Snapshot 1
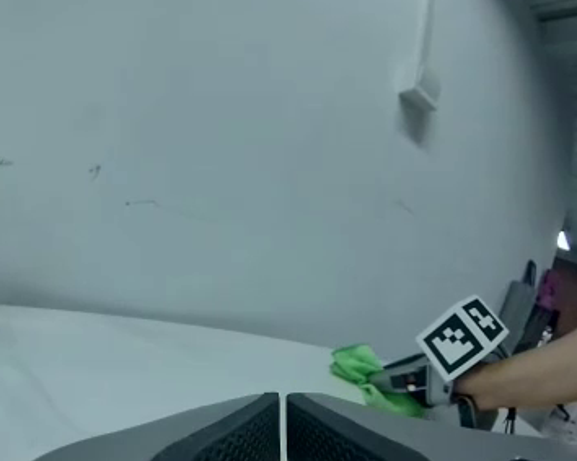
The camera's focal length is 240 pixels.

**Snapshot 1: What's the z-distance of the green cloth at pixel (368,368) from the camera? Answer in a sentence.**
The estimated depth of the green cloth at pixel (368,368) from the camera is 331 millimeters.

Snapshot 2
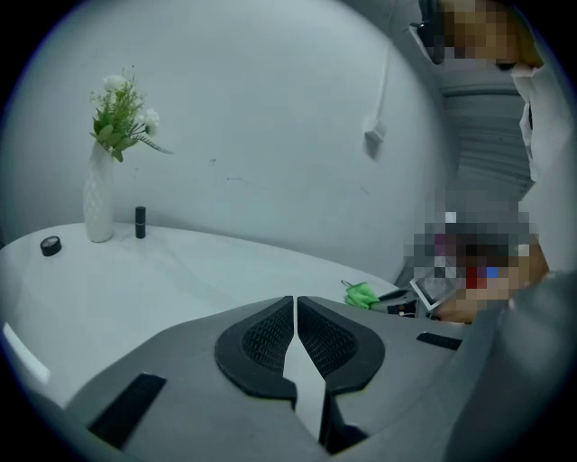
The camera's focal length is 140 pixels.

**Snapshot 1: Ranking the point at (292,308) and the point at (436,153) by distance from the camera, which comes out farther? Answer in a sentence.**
Of the point at (292,308) and the point at (436,153), the one sitting further away is the point at (436,153).

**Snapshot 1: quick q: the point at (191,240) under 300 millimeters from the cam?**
nope

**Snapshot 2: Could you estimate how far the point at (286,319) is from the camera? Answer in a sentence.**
The picture puts the point at (286,319) at a depth of 91 millimeters.

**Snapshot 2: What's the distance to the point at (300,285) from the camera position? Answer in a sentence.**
The estimated depth of the point at (300,285) from the camera is 310 millimeters.

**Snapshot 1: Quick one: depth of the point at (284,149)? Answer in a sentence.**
The depth at the point at (284,149) is 410 millimeters.

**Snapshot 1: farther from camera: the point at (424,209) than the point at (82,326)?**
yep

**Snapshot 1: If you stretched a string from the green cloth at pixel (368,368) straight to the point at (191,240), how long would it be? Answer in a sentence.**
From the green cloth at pixel (368,368) to the point at (191,240) it is 342 millimeters.

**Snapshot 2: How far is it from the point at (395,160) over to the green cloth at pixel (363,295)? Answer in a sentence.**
The estimated distance from the green cloth at pixel (363,295) to the point at (395,160) is 705 millimeters.

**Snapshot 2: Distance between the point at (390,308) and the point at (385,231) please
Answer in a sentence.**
The actual distance between the point at (390,308) and the point at (385,231) is close to 630 millimeters.

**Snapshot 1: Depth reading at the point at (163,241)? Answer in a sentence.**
The depth at the point at (163,241) is 350 millimeters.

